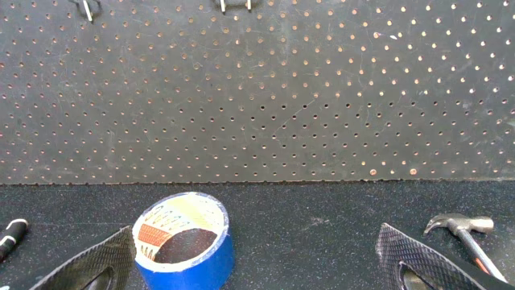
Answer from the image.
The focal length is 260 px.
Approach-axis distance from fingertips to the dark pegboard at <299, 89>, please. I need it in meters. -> 0.24 m
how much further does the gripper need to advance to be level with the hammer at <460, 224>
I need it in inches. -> 5 in
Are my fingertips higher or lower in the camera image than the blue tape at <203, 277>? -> higher
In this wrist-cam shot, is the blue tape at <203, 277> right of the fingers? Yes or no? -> no
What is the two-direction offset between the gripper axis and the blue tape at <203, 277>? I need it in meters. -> 0.04 m left / 0.12 m down
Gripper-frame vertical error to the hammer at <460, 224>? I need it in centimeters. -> 12 cm down
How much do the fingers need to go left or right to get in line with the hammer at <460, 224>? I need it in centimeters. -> 20 cm right
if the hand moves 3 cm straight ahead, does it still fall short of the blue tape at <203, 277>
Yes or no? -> yes
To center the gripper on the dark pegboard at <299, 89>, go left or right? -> right
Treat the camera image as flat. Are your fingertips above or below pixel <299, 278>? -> above
